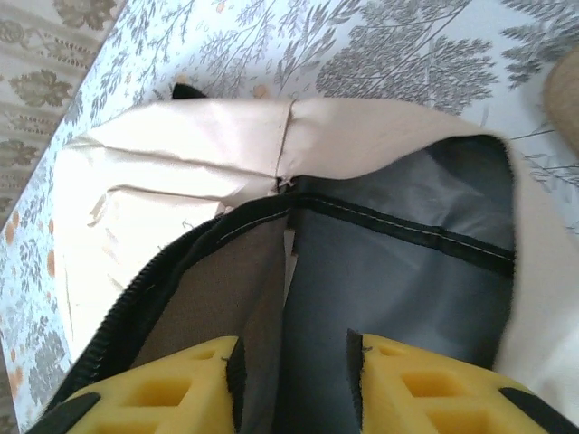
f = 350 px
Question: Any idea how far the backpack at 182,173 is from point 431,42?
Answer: About 7.1 inches

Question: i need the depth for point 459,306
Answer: About 7.6 inches

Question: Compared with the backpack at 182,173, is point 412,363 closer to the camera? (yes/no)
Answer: Yes

